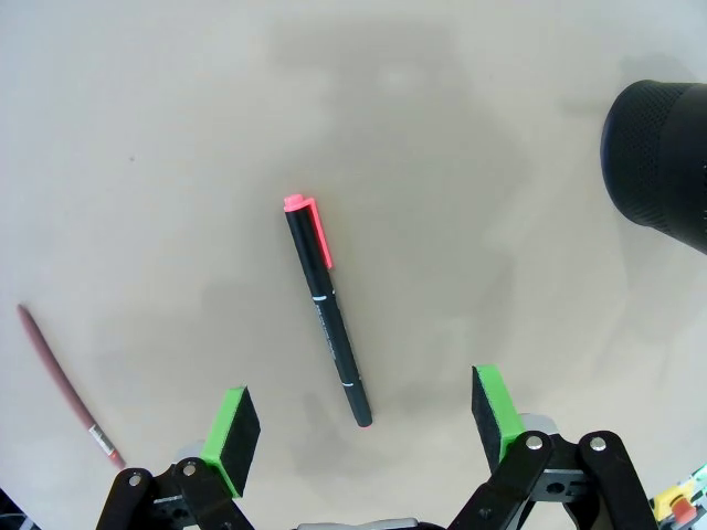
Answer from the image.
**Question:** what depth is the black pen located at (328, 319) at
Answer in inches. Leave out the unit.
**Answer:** 7.5

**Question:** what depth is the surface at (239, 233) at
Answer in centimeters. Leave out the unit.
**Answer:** 18.4

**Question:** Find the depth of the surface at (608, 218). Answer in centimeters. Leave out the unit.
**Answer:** 18.2

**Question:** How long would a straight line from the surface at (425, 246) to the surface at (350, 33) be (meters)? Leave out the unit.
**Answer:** 0.104

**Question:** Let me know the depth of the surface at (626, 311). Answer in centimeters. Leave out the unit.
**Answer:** 20.3

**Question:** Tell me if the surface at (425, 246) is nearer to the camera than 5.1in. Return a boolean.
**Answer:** False

